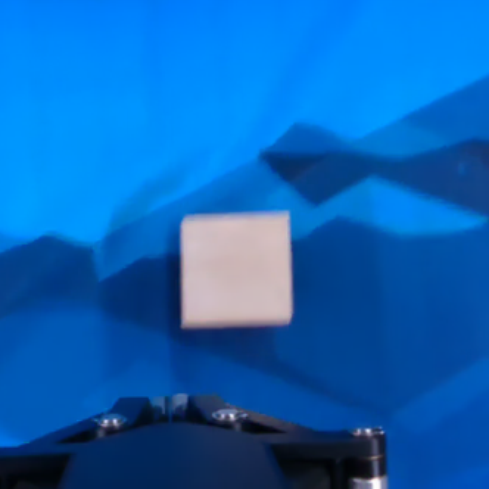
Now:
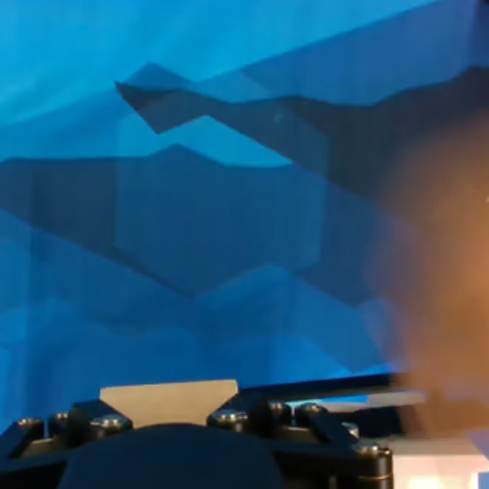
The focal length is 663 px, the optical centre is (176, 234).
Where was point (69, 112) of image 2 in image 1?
[207, 194]
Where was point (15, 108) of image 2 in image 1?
[143, 197]
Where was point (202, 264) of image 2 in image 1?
[394, 365]
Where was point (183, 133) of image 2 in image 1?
[346, 201]
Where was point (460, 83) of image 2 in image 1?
out of view
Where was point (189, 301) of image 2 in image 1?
[384, 417]
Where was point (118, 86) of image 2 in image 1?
[261, 156]
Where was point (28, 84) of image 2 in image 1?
[156, 168]
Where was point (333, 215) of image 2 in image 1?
out of view
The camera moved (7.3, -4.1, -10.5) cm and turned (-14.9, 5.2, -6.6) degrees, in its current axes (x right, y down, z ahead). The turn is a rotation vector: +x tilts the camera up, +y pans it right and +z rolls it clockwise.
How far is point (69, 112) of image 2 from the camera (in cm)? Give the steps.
In image 1: (207, 194)
Lens distortion: small
Without the rotation = (207, 194) rotated by (14.9, -5.2, 6.6) degrees = (162, 15)
Parallax in y = 15 - 112 = -97 px
Pixels from centre = 15 - 234 = -219 px
Depth = (focal length * move down - pixels from centre * move ahead) / parallax = (663 * (-4.1) - (-219) * (-10.5)) / (-97) = (-2718.3 - 2299.5) / (-97) = -5017.8 / (-97) = 51.7 cm
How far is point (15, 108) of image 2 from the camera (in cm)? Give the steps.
In image 1: (143, 197)
Lens distortion: small
Without the rotation = (143, 197) rotated by (14.9, -5.2, 6.6) degrees = (94, 9)
Parallax in y = 9 - 108 = -99 px
Pixels from centre = 9 - 234 = -225 px
Depth = (focal length * move down - pixels from centre * move ahead) / parallax = (663 * (-4.1) - (-225) * (-10.5)) / (-99) = (-2718.3 - 2362.5) / (-99) = -5080.8 / (-99) = 51.3 cm
